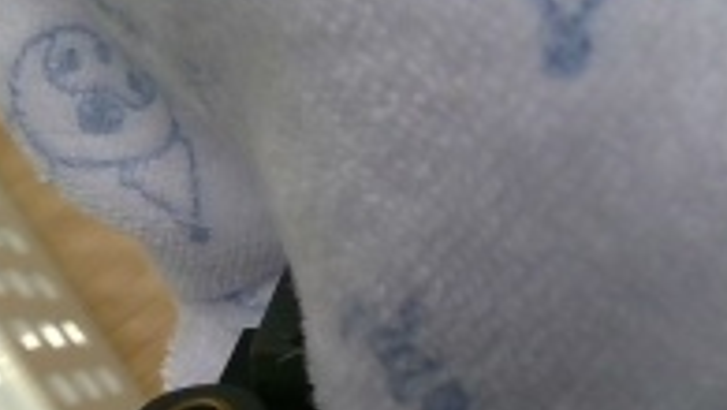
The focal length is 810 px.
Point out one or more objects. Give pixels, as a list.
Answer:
- cloth (542,199)

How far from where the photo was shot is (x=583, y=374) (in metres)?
0.06

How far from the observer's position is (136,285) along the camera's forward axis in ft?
0.79

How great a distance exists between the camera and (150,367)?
23.6cm

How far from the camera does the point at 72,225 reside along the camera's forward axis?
242 millimetres
